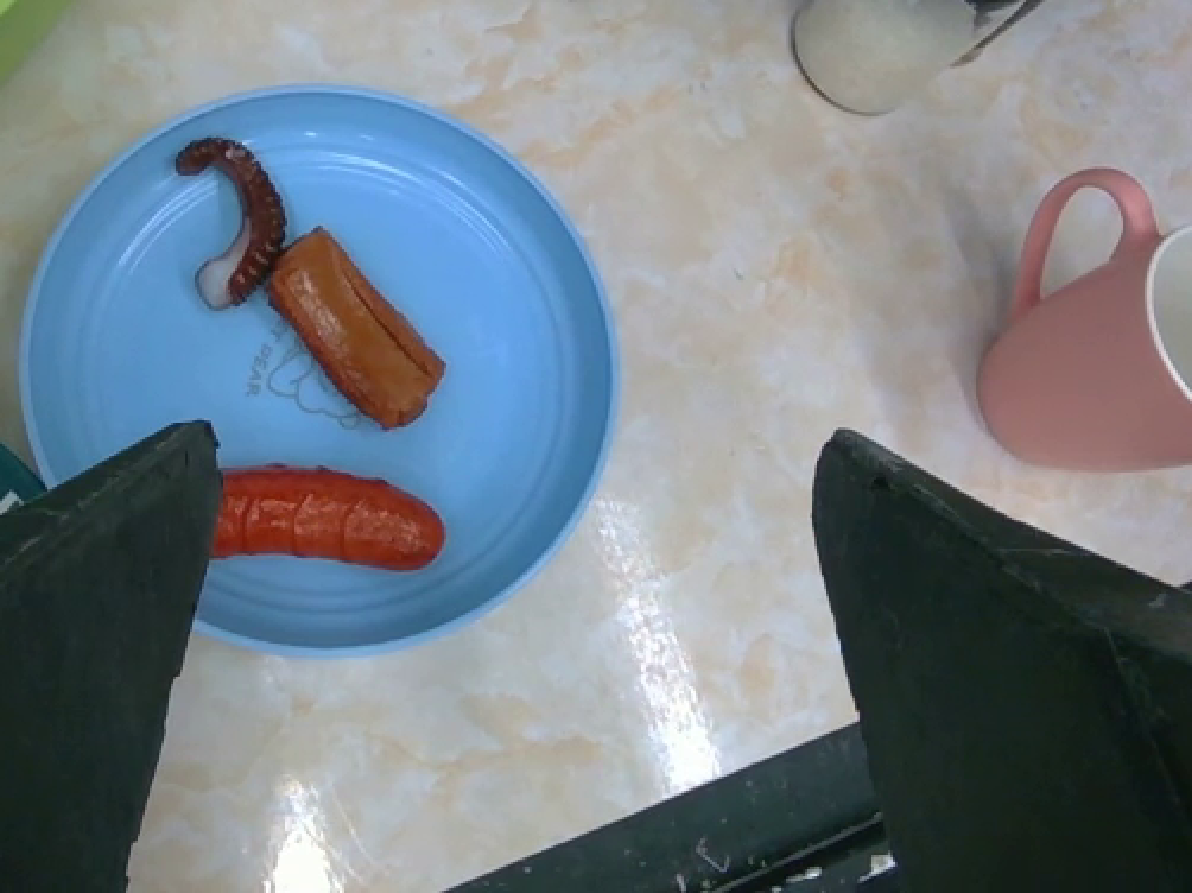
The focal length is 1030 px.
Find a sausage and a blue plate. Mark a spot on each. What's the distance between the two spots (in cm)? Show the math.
Sausage: pixel (324, 514), depth ≈ 32.6 cm
Blue plate: pixel (143, 359), depth ≈ 34.8 cm
Difference across the image ≈ 8.1 cm
Depth difference = 34.8 - 32.6 = 2.2 cm
Distance = sqrt(difference across the image^2 + depth difference^2) = sqrt(8.1^2 + 2.2^2) = 8.4 cm
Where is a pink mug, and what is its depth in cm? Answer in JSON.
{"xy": [1164, 369], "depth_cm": 33.9}
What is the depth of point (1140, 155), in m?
0.510
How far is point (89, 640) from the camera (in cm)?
10.4
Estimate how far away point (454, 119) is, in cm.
38.1
